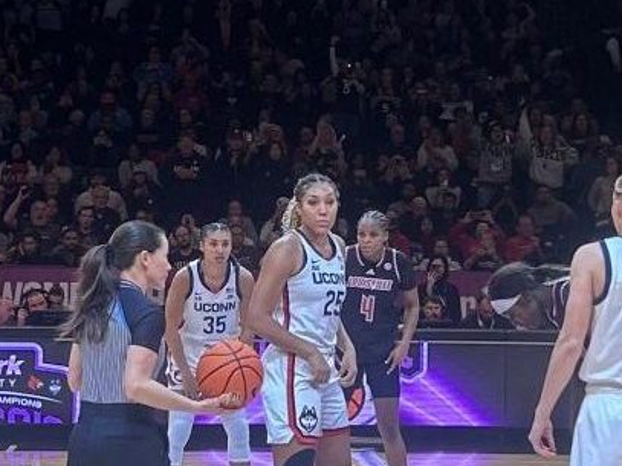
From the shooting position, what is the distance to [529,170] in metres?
18.7

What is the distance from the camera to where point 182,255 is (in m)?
16.1

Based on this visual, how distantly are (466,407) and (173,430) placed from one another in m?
4.74

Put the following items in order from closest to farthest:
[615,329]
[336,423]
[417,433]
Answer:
[615,329] → [336,423] → [417,433]

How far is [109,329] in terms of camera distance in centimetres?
599

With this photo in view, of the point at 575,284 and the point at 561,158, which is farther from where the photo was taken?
the point at 561,158

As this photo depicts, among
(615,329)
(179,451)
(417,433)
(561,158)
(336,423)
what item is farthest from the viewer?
(561,158)

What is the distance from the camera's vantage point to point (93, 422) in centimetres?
596

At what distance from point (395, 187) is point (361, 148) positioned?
1485 millimetres

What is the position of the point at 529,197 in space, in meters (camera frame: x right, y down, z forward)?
(2.44, -0.38, 18.76)

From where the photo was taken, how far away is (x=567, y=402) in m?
15.1

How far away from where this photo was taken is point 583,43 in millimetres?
22872

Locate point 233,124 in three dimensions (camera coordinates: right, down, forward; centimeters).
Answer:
(-90, -124, 1910)

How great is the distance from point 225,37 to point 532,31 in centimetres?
404

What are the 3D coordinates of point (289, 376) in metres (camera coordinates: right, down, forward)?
(-0.10, 0.64, 7.40)

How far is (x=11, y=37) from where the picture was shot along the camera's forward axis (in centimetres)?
2084

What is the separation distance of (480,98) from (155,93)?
4.12 metres

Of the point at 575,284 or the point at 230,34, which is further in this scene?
the point at 230,34

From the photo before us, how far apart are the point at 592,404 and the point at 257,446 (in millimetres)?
9261

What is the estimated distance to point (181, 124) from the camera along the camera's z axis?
1903cm

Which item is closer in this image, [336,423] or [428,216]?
[336,423]

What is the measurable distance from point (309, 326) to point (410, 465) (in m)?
6.24

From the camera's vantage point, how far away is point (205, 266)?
9974 millimetres
